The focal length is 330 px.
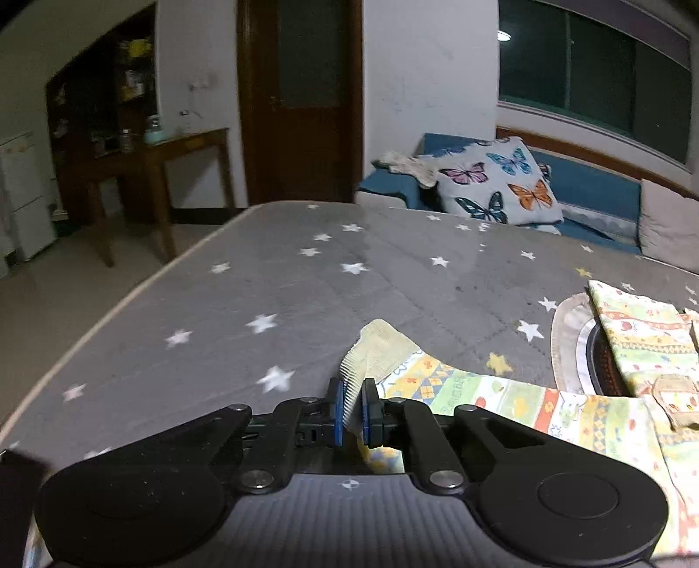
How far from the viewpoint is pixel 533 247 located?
0.409 metres

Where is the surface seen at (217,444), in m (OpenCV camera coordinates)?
(-0.035, 0.036, 0.073)

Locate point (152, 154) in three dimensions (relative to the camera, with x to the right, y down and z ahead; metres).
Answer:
(-1.060, -0.810, 1.352)

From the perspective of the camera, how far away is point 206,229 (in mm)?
2252

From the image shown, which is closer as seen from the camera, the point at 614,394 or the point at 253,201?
the point at 614,394

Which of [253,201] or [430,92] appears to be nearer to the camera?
[430,92]

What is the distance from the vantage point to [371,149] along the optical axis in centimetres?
178.8

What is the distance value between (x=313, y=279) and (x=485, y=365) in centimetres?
18.8

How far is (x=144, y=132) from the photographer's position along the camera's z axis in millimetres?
1859

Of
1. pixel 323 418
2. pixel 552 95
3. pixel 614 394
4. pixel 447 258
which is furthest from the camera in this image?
pixel 552 95

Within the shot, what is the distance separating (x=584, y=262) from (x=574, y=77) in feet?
8.056

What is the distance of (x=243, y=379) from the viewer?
218 millimetres

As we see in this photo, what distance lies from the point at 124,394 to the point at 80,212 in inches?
151.88

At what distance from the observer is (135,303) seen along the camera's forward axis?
297 millimetres

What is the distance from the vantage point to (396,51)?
1403 mm

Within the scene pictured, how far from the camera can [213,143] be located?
5.926ft

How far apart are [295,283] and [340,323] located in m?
0.081
